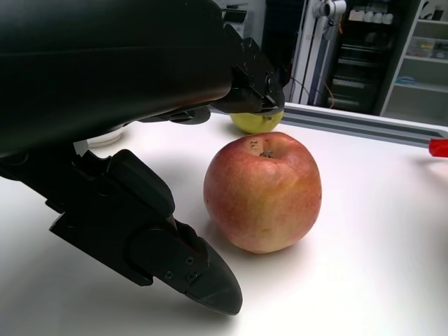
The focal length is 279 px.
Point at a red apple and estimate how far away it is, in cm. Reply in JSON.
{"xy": [263, 190], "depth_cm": 12.6}
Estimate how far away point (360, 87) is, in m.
3.308
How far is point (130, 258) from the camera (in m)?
0.093
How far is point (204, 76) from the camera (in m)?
0.079
